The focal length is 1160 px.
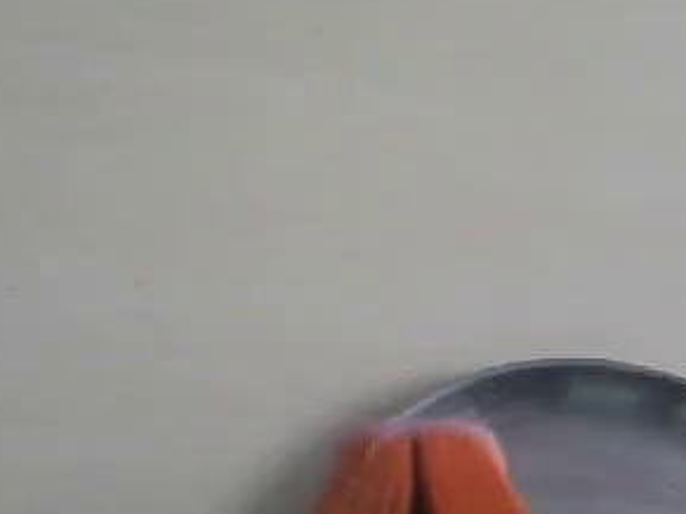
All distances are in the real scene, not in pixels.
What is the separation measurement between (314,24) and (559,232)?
159mm

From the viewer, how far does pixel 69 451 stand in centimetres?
41.3

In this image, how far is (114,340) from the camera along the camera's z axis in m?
0.44

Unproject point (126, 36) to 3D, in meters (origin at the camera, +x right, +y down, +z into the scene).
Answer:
(-0.099, -0.101, 0.536)

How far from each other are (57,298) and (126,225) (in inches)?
1.70

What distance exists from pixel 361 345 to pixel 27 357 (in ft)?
0.41

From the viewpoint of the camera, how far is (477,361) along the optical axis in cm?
46.5

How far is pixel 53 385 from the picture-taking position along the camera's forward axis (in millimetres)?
427

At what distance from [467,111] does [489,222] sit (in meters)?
0.07

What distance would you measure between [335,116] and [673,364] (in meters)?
0.18

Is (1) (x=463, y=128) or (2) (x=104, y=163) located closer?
(2) (x=104, y=163)

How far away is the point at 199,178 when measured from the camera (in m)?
0.49

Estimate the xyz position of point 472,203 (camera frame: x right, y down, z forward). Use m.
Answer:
(0.058, -0.024, 0.514)

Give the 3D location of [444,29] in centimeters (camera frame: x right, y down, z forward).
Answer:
(5.1, -11.5, 58.0)

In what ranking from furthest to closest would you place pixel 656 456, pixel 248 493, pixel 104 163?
1. pixel 104 163
2. pixel 656 456
3. pixel 248 493

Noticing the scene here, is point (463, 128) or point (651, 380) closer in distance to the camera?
point (651, 380)

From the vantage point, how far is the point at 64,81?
513mm

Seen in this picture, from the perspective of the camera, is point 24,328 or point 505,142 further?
point 505,142

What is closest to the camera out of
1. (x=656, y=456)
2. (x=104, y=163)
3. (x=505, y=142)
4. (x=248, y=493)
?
(x=248, y=493)

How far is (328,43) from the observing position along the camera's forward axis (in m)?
0.56

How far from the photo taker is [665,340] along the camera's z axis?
488 millimetres

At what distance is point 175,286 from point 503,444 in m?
0.14

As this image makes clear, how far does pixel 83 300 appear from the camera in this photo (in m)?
0.45
